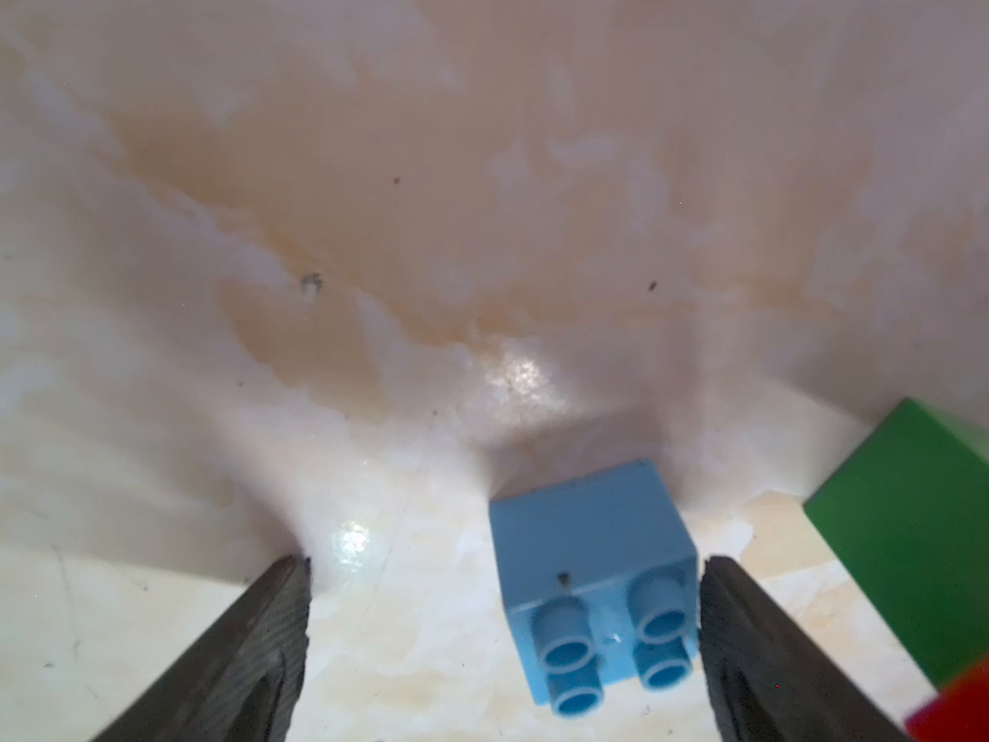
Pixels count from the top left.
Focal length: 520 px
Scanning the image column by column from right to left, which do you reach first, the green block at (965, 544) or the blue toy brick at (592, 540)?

the green block

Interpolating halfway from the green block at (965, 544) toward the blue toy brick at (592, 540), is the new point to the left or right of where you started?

left

